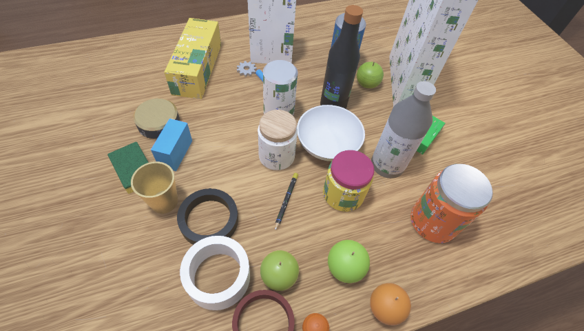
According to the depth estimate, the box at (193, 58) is 76.2 cm from the camera.
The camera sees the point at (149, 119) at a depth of 70.8 cm.
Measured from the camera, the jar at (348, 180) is 58.8 cm away.
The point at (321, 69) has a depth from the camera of 86.5 cm.
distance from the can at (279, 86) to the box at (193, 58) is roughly 22.1 cm
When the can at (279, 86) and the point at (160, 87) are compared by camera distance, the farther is the point at (160, 87).
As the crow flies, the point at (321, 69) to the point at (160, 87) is 37.4 cm.
